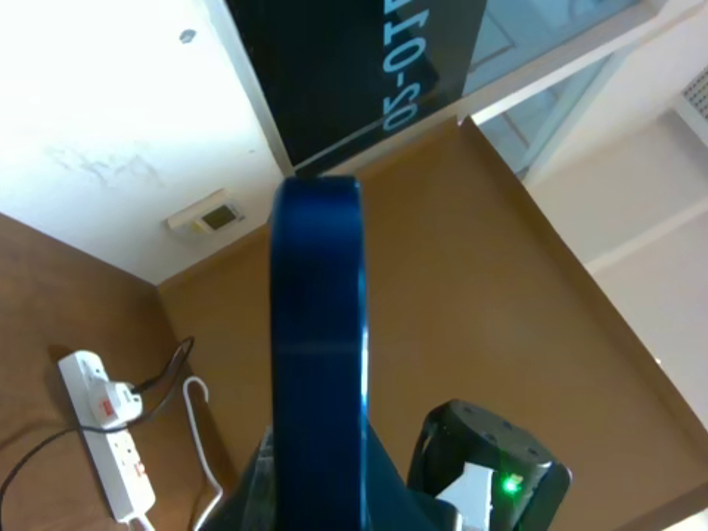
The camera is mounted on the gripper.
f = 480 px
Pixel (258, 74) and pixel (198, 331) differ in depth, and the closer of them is pixel (258, 74).
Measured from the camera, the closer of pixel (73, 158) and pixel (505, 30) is pixel (73, 158).
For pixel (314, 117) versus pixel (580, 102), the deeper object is pixel (580, 102).
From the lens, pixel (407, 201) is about 40.1 in away.
